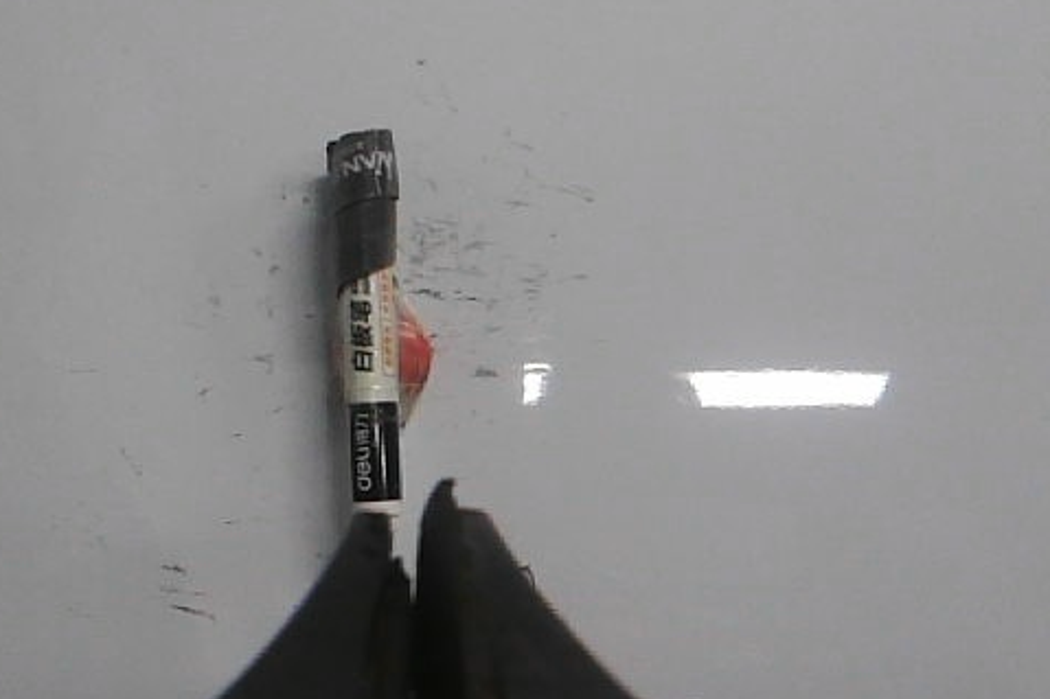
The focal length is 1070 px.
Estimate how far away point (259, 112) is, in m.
0.340
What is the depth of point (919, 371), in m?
0.330
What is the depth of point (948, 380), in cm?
32.9
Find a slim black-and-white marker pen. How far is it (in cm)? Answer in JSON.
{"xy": [362, 167], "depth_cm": 28.6}
